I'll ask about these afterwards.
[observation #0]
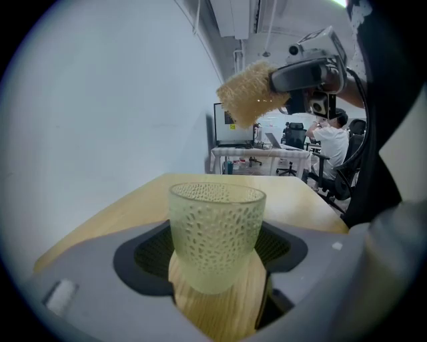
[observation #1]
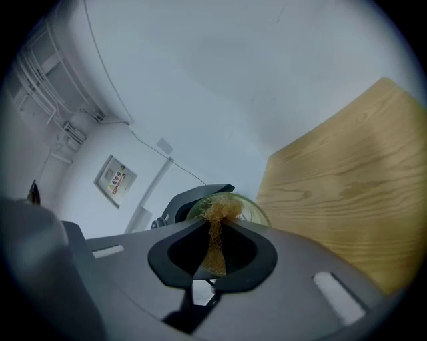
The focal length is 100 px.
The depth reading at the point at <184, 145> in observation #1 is 36.1 inches.
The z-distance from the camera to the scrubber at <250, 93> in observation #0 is 3.4 inches.
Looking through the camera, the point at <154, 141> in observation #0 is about 16.4 inches away.
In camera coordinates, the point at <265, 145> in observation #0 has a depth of 38.5 inches.
